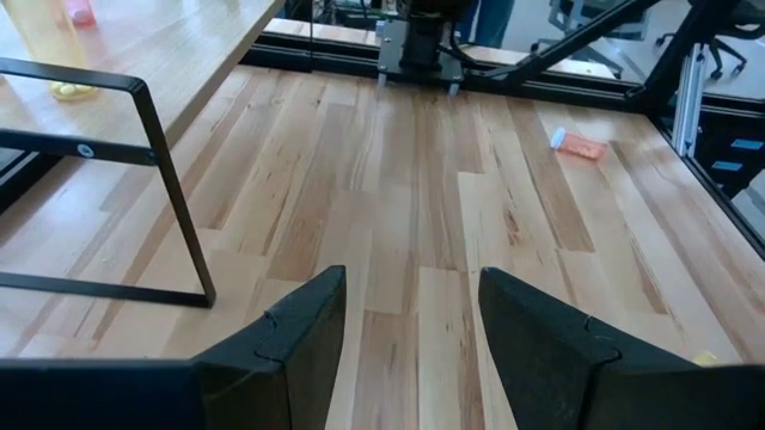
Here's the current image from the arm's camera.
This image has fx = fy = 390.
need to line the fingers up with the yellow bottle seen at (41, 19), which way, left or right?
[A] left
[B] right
A
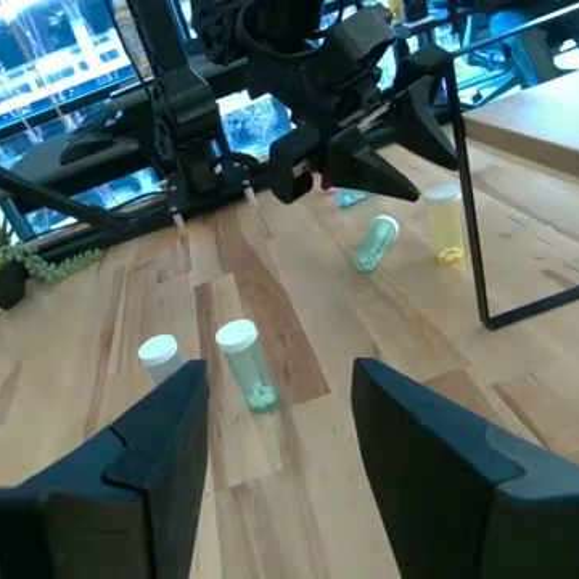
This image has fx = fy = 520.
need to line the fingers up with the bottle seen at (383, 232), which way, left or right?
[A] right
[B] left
A
